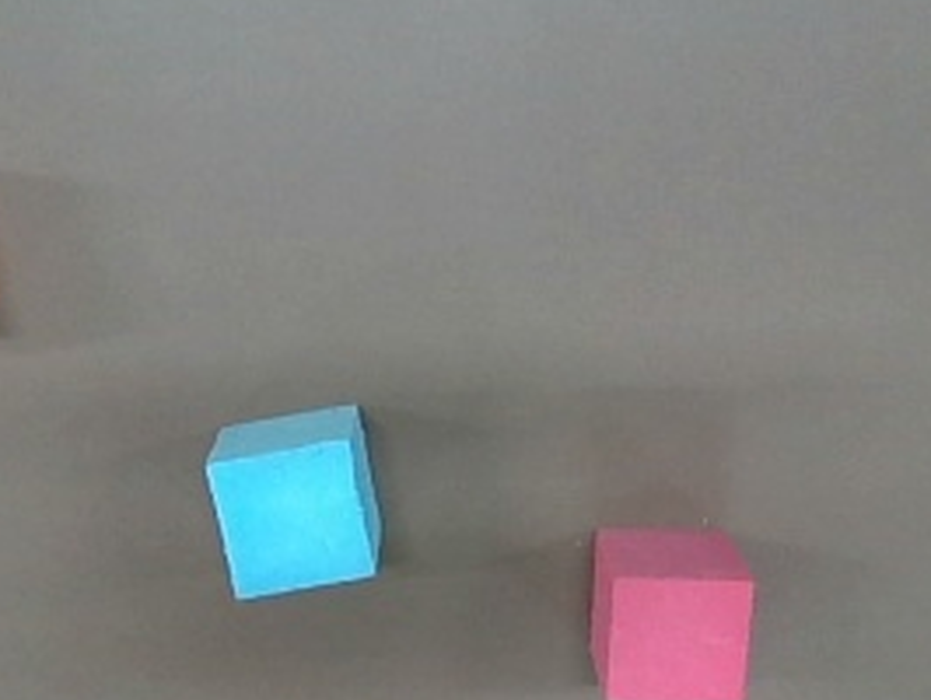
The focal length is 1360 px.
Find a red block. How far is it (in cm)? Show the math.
Position in the image: (673, 589)
Opposite edges: (593, 619), (750, 619)
Size in the image = 750 - 593 = 157 px
Physical size: about 6.5 cm
Depth = focal length * physical size / size in the image = 1360 * 6.5 / 157 = 56.3 cm
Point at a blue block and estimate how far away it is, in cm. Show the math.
Position in the image: (292, 484)
Opposite edges: (219, 517), (373, 488)
Size in the image = sqrt((373 - 219)^2 + (517 - 488)^2) = 157 px
Physical size: about 6.3 cm
Depth = focal length * physical size / size in the image = 1360 * 6.3 / 157 = 54.6 cm
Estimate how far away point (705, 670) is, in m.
0.567
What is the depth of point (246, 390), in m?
0.597
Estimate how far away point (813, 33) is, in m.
0.559
